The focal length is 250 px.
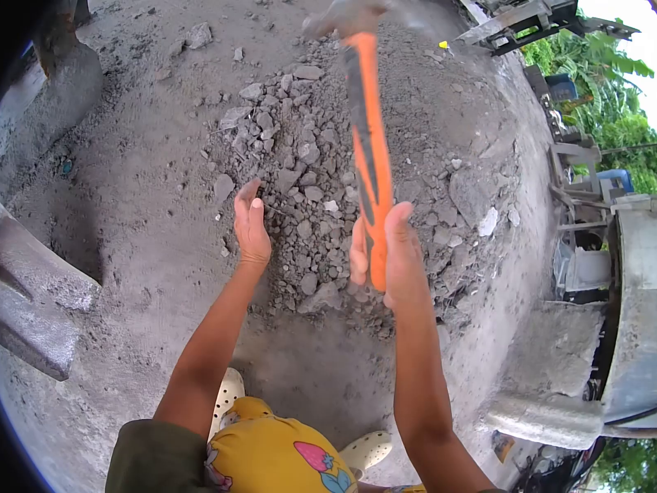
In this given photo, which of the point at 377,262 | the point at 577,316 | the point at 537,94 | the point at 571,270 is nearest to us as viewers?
the point at 377,262

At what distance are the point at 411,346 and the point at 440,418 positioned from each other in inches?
4.22

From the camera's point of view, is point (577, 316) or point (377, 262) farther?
point (577, 316)

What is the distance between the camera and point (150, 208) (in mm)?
353

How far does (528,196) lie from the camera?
3.412 feet

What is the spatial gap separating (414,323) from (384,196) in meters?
0.127

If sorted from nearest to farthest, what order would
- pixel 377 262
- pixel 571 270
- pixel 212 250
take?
pixel 377 262 → pixel 212 250 → pixel 571 270

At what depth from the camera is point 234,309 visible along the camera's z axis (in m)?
0.328

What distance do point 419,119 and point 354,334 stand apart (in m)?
0.485

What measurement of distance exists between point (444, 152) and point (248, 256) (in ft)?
1.426

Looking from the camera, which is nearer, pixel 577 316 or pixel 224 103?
pixel 224 103

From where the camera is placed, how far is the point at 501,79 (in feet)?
3.919

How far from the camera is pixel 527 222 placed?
0.968m

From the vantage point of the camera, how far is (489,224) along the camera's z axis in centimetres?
51.2

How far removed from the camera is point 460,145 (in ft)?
1.525

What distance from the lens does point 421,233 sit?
498 mm

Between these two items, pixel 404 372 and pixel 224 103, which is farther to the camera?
pixel 224 103

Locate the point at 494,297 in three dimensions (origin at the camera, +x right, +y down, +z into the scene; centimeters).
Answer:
(62.1, 19.3, 78.9)

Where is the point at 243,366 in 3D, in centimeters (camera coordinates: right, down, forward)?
(-16.1, 21.6, 40.6)

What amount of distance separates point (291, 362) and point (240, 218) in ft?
0.932

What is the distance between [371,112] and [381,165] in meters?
0.043

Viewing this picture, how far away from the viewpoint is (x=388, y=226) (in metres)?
0.193

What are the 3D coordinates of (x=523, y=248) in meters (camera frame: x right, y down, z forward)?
(0.905, 0.007, 0.925)
